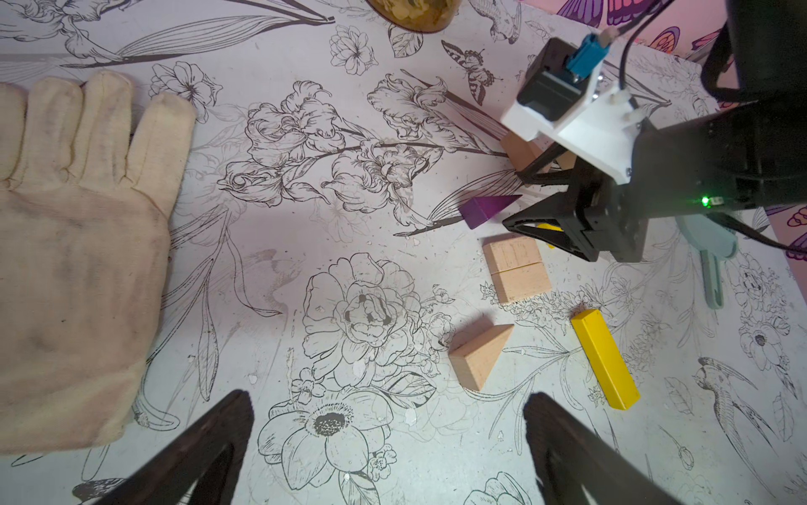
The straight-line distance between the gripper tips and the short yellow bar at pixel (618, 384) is 0.314m.
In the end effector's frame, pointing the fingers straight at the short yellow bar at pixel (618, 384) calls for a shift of 0.234m right and 0.159m down.
